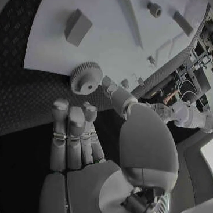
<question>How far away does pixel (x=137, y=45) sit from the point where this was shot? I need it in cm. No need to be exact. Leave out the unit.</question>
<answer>13</answer>
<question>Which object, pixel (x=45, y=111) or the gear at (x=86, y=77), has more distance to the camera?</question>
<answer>pixel (x=45, y=111)</answer>
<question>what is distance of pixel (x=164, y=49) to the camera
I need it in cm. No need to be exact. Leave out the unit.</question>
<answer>16</answer>
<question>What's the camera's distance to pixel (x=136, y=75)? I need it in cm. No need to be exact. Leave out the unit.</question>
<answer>25</answer>
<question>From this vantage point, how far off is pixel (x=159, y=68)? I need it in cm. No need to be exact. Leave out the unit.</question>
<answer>30</answer>
